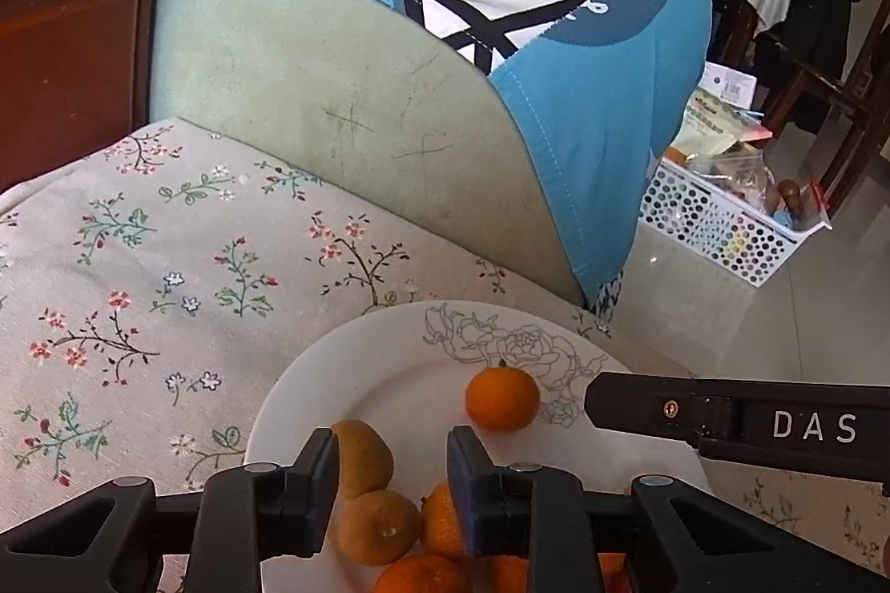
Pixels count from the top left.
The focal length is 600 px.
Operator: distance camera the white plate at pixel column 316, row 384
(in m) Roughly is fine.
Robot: 0.24 m
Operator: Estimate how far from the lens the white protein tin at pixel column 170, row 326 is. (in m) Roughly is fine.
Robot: can't see any white protein tin
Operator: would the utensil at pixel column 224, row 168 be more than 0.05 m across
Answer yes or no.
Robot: no utensil in view
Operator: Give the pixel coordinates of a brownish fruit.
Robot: column 378, row 528
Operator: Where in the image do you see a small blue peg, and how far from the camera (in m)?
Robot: not visible
